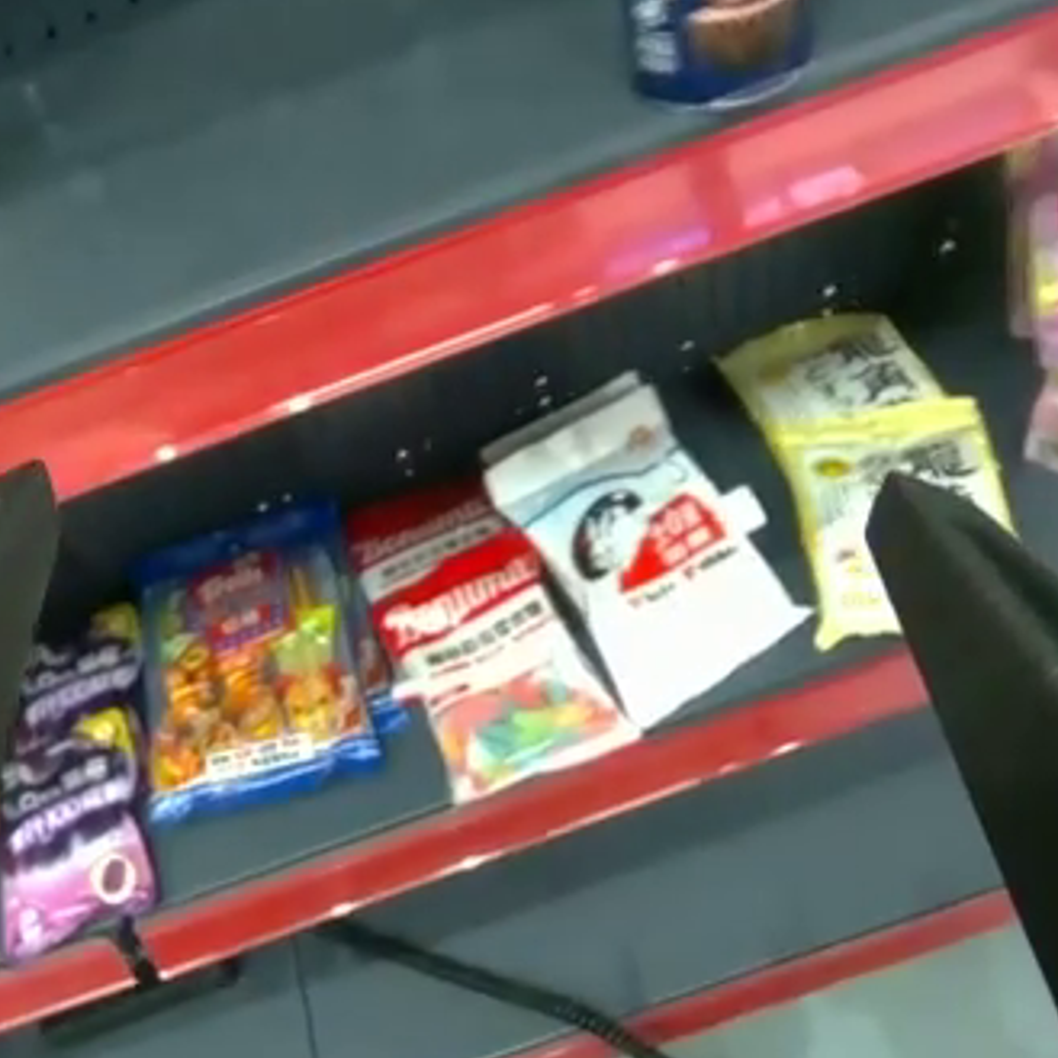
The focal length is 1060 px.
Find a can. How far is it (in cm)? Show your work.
Location: (718, 4)
Endpoints: (628, 32), (811, 32)
Span in the image = 811 - 628 = 183 px
Real span ~ 6.1 cm
Depth = focal length * real span / span in the image = 1060 * 6.1 / 183 = 35.3 cm
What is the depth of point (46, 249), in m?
0.44
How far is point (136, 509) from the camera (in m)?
0.82
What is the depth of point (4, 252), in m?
0.45
